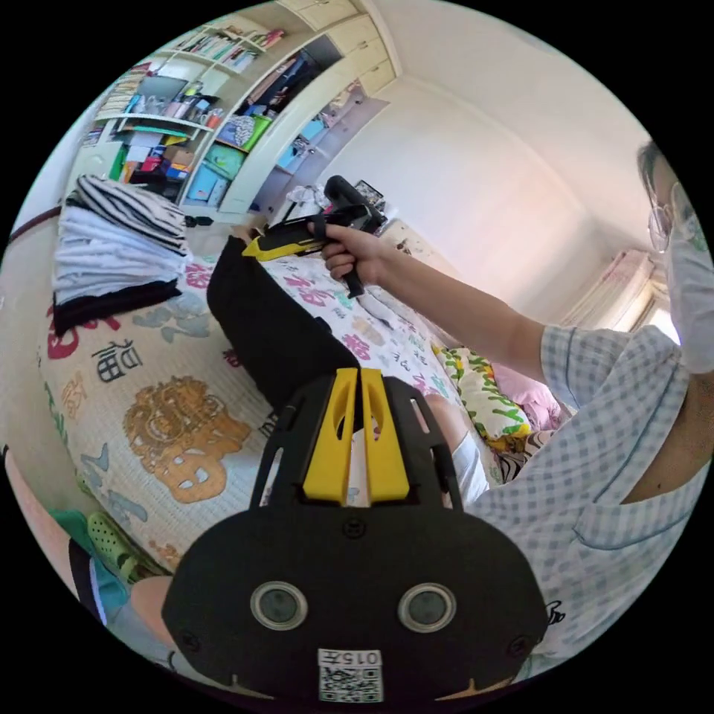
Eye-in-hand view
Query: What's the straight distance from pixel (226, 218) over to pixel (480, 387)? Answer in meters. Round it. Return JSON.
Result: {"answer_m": 2.81}
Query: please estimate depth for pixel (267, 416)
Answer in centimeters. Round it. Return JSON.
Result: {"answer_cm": 35}
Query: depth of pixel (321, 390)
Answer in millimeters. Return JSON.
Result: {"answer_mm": 101}
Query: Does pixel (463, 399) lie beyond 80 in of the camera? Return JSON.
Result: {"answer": false}
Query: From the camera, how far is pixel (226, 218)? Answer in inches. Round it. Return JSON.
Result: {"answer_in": 64}
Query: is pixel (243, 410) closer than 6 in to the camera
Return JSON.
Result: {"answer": false}
